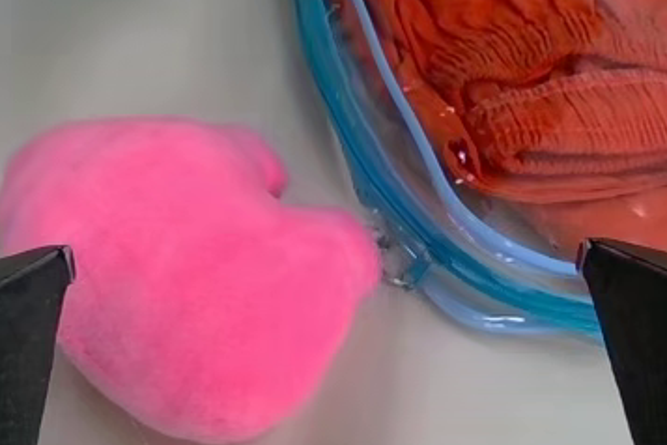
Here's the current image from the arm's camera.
<question>What does the plush located at <212, 301> measure across?</question>
<answer>about 9 cm</answer>
<question>Looking at this photo, what's the depth of the plush located at <212, 301>?</question>
<answer>about 16 cm</answer>
